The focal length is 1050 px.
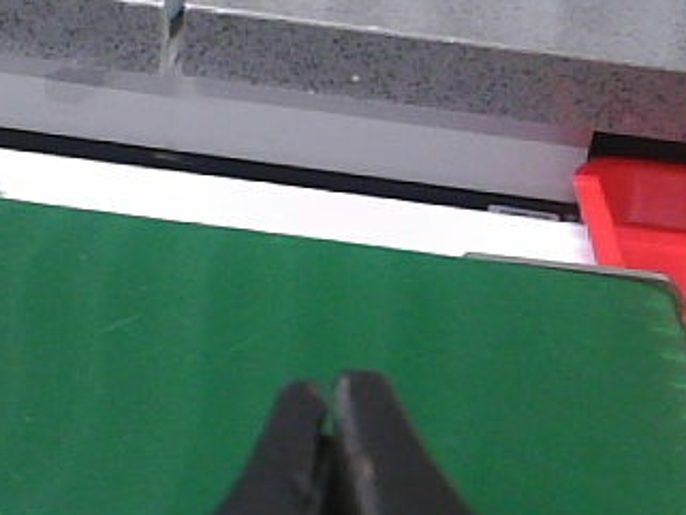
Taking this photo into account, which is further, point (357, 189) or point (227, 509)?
point (357, 189)

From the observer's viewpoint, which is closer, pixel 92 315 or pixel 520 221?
pixel 92 315

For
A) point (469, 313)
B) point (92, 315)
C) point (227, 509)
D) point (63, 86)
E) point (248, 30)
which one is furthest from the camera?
point (63, 86)

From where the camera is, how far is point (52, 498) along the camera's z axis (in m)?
0.262

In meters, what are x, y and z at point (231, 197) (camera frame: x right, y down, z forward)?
(-0.059, -0.032, 0.553)

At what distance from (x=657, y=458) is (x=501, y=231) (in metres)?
0.257

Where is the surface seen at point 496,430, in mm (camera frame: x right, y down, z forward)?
(43, 49, 303)

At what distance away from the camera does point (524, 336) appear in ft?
1.129

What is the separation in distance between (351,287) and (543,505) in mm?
107

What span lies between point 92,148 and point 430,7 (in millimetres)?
200

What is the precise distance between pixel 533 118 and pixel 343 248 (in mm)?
191

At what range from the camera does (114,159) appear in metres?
0.578

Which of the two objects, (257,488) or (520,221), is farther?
(520,221)

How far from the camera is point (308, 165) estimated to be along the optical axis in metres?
0.571

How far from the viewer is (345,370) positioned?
0.319 metres

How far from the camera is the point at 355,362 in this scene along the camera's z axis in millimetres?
322

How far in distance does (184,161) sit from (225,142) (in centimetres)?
2.6

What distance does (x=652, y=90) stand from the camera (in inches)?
20.16

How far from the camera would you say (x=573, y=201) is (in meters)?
0.564

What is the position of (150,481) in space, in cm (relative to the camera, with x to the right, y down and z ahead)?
(-4.8, 5.6, 27.1)

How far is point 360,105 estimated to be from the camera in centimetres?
54.4

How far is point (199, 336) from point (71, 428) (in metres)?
0.054

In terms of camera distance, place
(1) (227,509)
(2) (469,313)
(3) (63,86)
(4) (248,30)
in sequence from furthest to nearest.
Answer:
1. (3) (63,86)
2. (4) (248,30)
3. (2) (469,313)
4. (1) (227,509)
